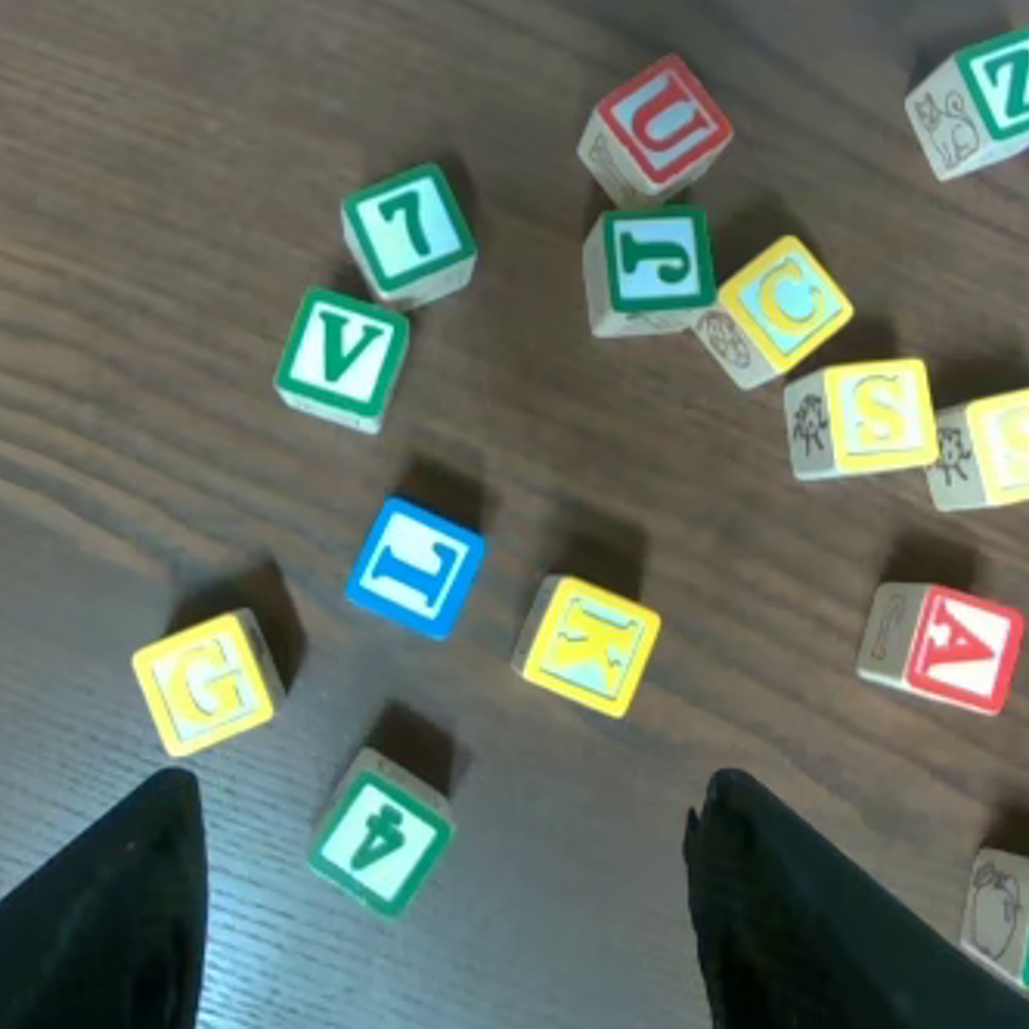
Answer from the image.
<question>Is pulling the red-faced cube @ column 940, row 643 to the right in the photo a way to move it away from the yellow cube @ column 209, row 683?</question>
<answer>yes</answer>
<question>Would it be false to say the yellow cube @ column 209, row 683 is to the right of the red-faced cube @ column 940, row 643 from the camera's view?</question>
<answer>yes</answer>
